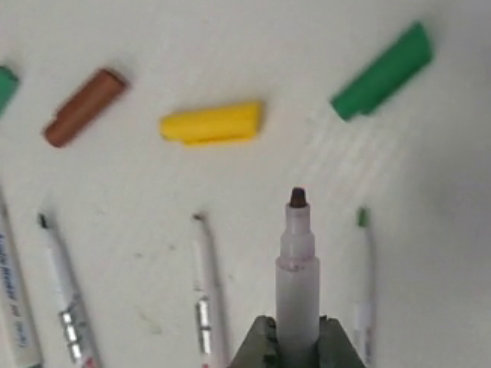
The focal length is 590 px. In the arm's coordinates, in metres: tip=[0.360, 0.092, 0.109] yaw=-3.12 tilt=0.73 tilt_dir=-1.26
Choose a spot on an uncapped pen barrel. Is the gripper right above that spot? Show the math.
Uncapped pen barrel: pixel (298, 263)
Going straight down, the gripper lands at: (358, 264)
Offset right in the picture ~ 0.007 m, ignoring height (the point only appears left of the landing spot because of the viewpoint)
Offset up in the picture ~ 0.023 m
Picture right, in the arm's axes = (cos(yaw), sin(yaw)) = (cos(-3.12), sin(-3.12)) = (-1.000, -0.022)
Picture up, in the arm's axes = (-sin(yaw), cos(yaw)) = (0.022, -1.000)
Move = offset right * picture right + offset up * picture up = 0.007 * (-1.000, -0.022) + 0.023 * (0.022, -1.000) = (-0.006, -0.023) m
Target = tip + move = (0.360, 0.092) + (-0.006, -0.023) = (0.354, 0.069) m
Distance to move = sqrt((-0.006)**2 + (-0.023)**2) = 0.024 m
Lined up (within 0.02 m)? 0.024 >= 0.02, so no
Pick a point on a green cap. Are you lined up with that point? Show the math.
Green cap: pixel (381, 71)
Going straight down, the gripper lands at: (358, 264)
Offset right in the picture ~ 0.010 m
Offset up in the picture ~ 0.073 m
Picture right, in the arm's axes = (cos(yaw), sin(yaw)) = (cos(-3.12), sin(-3.12)) = (-1.000, -0.022)
Picture up, in the arm's axes = (-sin(yaw), cos(yaw)) = (0.022, -1.000)
Move = offset right * picture right + offset up * picture up = 0.010 * (-1.000, -0.022) + 0.073 * (0.022, -1.000) = (-0.008, -0.073) m
Target = tip + move = (0.360, 0.092) + (-0.008, -0.073) = (0.352, 0.019) m
Distance to move = sqrt((-0.008)**2 + (-0.073)**2) = 0.073 m
Lined up (within 0.02 m)? 0.073 >= 0.02, so no
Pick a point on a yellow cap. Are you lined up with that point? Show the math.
Yellow cap: pixel (213, 121)
Going straight down, the gripper lands at: (358, 264)
Offset right in the picture ~ -0.056 m
Offset up in the picture ~ 0.056 m
Picture right, in the arm's axes = (cos(yaw), sin(yaw)) = (cos(-3.12), sin(-3.12)) = (-1.000, -0.022)
Picture up, in the arm's axes = (-sin(yaw), cos(yaw)) = (0.022, -1.000)
Move = offset right * picture right + offset up * picture up = -0.056 * (-1.000, -0.022) + 0.056 * (0.022, -1.000) = (0.057, -0.055) m
Target = tip + move = (0.360, 0.092) + (0.057, -0.055) = (0.417, 0.037) m
Distance to move = sqrt(0.057**2 + (-0.055)**2) = 0.079 m
Lined up (within 0.02 m)? 0.079 >= 0.02, so no
